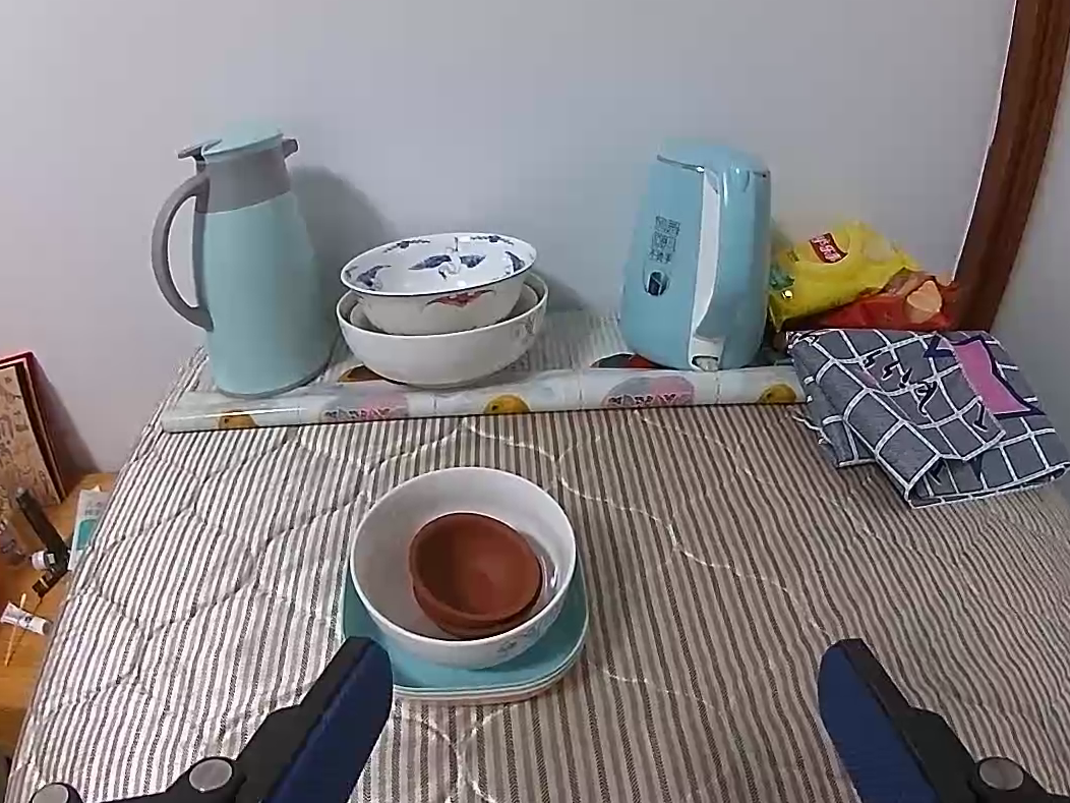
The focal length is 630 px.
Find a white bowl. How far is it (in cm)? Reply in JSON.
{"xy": [380, 572], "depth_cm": 32.6}
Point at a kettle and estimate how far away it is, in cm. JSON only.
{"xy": [261, 305], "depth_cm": 48.2}
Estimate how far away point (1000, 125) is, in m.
0.59
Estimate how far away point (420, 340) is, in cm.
47.1
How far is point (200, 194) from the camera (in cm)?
41.5
